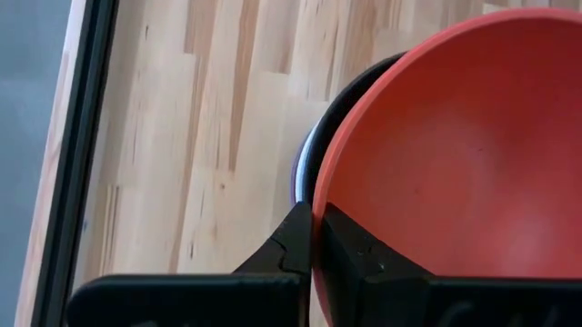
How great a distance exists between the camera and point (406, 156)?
0.13 m

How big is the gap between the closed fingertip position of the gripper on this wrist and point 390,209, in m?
0.04

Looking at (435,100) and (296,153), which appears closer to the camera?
(435,100)

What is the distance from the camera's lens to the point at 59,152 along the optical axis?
0.914ft

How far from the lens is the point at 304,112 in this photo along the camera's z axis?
0.32 metres

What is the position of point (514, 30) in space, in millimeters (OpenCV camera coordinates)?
(80, -49, 105)

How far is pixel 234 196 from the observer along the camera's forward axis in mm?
311

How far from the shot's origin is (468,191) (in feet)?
0.47

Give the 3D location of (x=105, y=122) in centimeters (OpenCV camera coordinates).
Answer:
(-19.0, -4.5, 29.7)

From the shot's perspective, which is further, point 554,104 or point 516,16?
point 554,104

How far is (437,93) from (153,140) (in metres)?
0.27

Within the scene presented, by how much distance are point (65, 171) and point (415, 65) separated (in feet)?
1.04

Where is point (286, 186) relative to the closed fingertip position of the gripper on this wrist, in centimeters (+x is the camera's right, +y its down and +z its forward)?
(-1.7, 0.3, 20.9)

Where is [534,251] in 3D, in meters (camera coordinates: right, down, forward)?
(0.118, 0.042, 0.143)

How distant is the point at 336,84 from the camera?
0.33m

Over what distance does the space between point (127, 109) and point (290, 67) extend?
0.18 metres

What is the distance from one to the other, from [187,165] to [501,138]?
0.27 m

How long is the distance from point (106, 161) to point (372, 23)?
325 millimetres

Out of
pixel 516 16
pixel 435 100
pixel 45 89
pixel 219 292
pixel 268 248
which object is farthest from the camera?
pixel 45 89

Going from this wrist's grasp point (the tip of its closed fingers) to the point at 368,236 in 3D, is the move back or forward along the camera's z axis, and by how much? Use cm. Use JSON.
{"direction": "back", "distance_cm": 3.2}

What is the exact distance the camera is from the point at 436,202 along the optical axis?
141 mm

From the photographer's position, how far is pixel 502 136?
13.9 centimetres

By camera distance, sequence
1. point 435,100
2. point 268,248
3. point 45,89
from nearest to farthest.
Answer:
1. point 268,248
2. point 435,100
3. point 45,89

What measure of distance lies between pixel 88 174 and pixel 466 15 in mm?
462

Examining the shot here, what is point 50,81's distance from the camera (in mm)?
1091

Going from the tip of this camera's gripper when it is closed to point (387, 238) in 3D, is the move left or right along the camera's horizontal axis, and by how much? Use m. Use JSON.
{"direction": "right", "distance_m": 0.033}

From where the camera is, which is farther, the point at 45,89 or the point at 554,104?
the point at 45,89
